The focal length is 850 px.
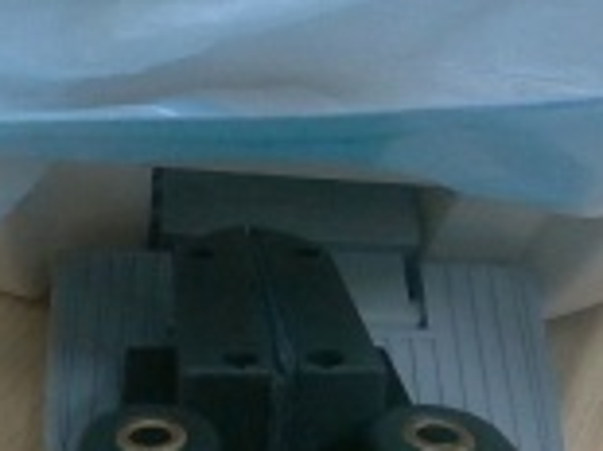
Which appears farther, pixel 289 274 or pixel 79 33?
pixel 289 274

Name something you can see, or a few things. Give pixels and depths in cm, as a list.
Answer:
- liner (122,25): 7.0 cm
- grey ribbed pedal (488,344): 9.9 cm

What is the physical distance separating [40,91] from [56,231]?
2.6cm

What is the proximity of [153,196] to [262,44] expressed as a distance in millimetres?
32

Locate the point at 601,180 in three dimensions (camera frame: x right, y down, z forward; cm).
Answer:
(2.2, -0.3, 6.9)

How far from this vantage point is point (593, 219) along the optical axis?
0.113 metres

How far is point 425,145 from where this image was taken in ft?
0.219

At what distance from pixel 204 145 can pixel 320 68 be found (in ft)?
0.037

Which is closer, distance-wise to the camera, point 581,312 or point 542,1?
point 542,1

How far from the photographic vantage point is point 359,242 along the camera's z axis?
0.101 meters

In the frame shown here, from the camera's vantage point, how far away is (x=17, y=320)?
0.126 meters

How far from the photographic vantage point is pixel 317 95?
0.071 meters

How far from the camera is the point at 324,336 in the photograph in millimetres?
81

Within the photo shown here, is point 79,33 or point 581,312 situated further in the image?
point 581,312

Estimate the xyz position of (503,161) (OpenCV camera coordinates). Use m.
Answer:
(0.015, -0.005, 0.067)

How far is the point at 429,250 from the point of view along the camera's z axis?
0.340 feet

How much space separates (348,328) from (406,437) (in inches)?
0.55

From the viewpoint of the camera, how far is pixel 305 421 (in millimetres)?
76
